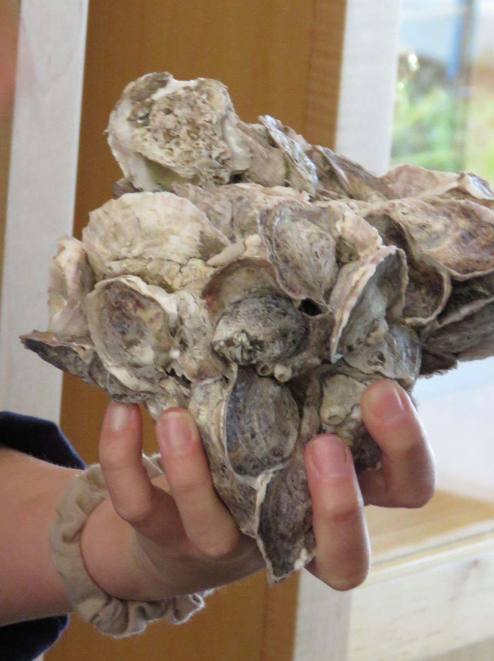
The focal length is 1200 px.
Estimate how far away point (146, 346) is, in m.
0.41
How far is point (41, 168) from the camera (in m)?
0.58
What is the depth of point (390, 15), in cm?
62.9
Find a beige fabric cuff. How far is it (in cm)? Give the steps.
Pixel: (81, 579)
Opposite edges: (66, 489), (140, 632)
Apparent size = √((140 − 66)² + (632 − 489)²) = 161 px
True size ≈ 7.6 cm
Distance = focal length × true size ÷ apparent size = 1200 × 7.6 ÷ 161 = 56.6 cm
